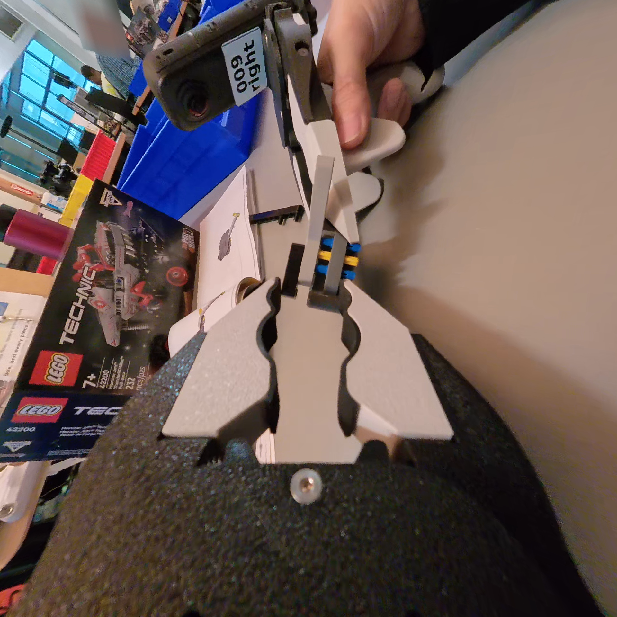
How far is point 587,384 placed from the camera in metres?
0.103

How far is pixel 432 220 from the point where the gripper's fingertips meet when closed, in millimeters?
91

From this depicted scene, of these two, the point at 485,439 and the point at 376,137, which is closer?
the point at 485,439

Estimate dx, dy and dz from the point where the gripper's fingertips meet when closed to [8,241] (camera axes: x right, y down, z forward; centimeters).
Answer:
(-44.9, -8.6, 23.4)

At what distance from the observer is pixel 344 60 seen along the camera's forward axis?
14.3 cm

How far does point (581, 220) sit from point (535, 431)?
0.319 ft

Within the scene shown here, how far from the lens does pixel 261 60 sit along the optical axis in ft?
0.621

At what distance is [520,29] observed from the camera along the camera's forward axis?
6.48 inches

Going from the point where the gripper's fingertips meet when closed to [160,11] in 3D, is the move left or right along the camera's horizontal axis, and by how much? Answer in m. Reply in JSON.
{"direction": "left", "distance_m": 1.443}

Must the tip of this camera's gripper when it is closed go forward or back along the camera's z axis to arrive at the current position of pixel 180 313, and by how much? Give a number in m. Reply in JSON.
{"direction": "forward", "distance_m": 0.194}

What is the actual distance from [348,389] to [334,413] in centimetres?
11.0

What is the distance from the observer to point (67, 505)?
1.98 inches

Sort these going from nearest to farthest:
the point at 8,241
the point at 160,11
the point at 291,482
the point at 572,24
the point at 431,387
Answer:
the point at 291,482, the point at 431,387, the point at 572,24, the point at 8,241, the point at 160,11

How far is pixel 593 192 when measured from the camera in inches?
4.69

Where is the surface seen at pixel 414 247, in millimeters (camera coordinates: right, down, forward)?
(69, -40, 170)

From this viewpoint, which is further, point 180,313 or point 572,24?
point 180,313

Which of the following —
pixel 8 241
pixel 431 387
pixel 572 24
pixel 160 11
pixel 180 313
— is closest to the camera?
pixel 431 387

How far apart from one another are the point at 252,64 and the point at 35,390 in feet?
1.031

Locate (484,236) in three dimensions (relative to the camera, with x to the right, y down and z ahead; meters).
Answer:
(0.098, -0.040, 0.144)

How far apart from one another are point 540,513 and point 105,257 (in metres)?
0.387

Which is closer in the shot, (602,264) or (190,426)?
(190,426)

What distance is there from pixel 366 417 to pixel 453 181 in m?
0.166

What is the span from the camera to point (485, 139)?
6.26 inches

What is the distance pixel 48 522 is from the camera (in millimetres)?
1274

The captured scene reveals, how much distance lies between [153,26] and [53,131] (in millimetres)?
4295

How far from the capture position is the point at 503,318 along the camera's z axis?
0.128 meters

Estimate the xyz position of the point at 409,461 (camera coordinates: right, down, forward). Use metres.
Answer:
(0.024, 0.036, 0.060)
